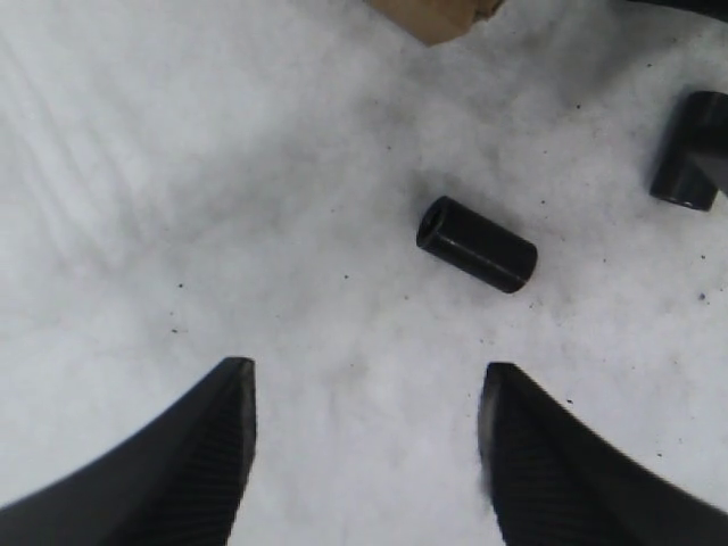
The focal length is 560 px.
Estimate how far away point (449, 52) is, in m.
0.16
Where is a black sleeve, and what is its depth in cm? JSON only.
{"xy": [474, 243], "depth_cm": 16.0}
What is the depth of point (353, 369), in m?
0.18
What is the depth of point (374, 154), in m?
0.17
